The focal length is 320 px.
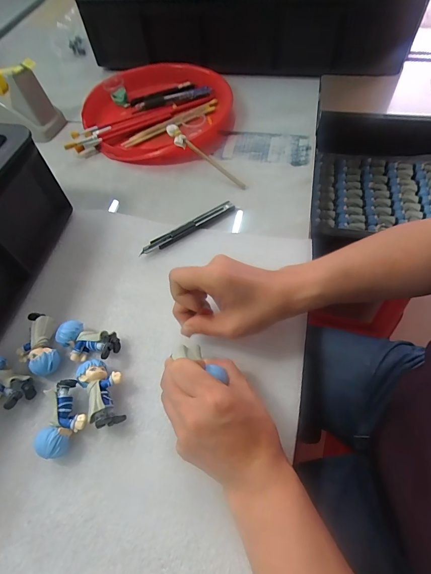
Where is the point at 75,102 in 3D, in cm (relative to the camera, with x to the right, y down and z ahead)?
(-30.6, -40.4, 69.9)

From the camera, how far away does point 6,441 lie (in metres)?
0.29

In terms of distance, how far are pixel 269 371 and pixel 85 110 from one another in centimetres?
51.5

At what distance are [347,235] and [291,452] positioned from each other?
0.42 meters

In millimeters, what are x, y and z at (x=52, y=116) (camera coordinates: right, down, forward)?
(-282, -296, 554)

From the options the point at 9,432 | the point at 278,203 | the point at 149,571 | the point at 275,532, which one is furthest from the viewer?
the point at 278,203

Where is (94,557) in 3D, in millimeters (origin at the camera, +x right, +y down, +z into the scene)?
(-90, 203, 239)

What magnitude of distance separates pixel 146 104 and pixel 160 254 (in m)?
0.33

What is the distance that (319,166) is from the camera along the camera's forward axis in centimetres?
83.8

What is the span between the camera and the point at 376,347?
51.0 cm

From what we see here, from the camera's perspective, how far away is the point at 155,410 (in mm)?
294

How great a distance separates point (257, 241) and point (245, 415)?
0.23 meters

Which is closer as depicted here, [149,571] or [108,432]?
[149,571]

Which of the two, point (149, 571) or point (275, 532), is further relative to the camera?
point (149, 571)

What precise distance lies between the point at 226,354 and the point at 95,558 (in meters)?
0.19

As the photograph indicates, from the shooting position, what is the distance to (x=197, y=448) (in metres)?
0.22

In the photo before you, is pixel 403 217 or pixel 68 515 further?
pixel 403 217

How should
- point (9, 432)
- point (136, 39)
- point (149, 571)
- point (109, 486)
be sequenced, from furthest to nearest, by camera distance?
point (136, 39) > point (9, 432) > point (109, 486) > point (149, 571)

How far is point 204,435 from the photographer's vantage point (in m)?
0.22

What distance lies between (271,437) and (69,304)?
0.846ft

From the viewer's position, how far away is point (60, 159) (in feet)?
1.75

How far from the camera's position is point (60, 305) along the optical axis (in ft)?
1.18

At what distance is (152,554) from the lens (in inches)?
9.40
